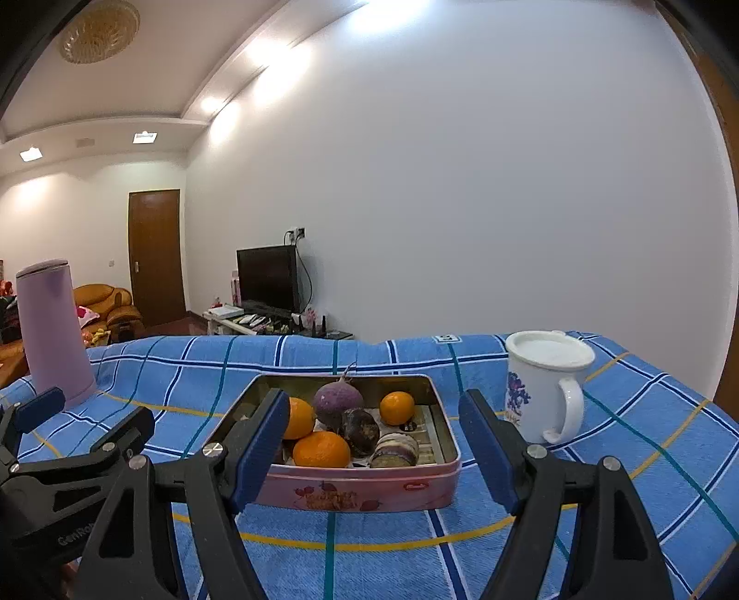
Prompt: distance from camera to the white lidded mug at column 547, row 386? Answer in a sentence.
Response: The distance from the camera to the white lidded mug at column 547, row 386 is 21.6cm.

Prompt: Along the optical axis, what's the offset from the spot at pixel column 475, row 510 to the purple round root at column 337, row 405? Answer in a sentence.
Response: Along the optical axis, the purple round root at column 337, row 405 is offset behind the spot at pixel column 475, row 510 by 9.4cm.

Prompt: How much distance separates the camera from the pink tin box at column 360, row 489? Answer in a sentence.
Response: The pink tin box at column 360, row 489 lies at roughly 17.2cm from the camera.

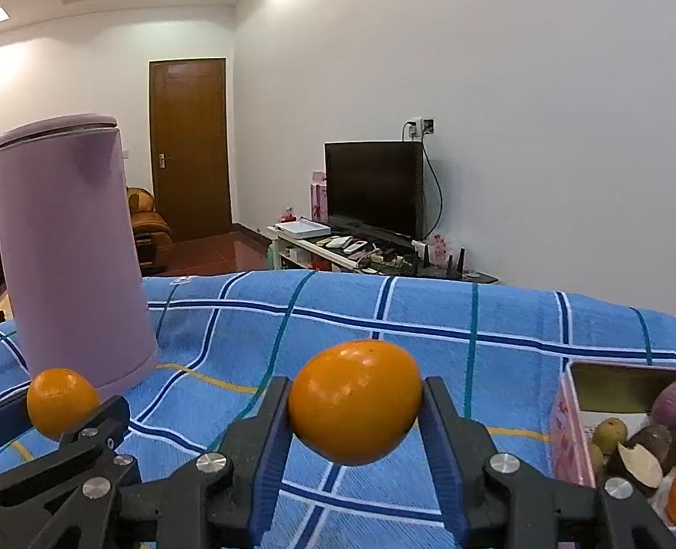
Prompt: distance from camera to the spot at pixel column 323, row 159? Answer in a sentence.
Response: The distance from the camera to the spot at pixel column 323, row 159 is 255.9cm.

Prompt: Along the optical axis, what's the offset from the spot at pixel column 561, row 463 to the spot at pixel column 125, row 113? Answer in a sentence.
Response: Along the optical axis, the spot at pixel column 125, row 113 is offset behind the spot at pixel column 561, row 463 by 333.0cm.

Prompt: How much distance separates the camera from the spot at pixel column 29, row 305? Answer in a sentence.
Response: The spot at pixel column 29, row 305 lies at roughly 24.1cm from the camera.

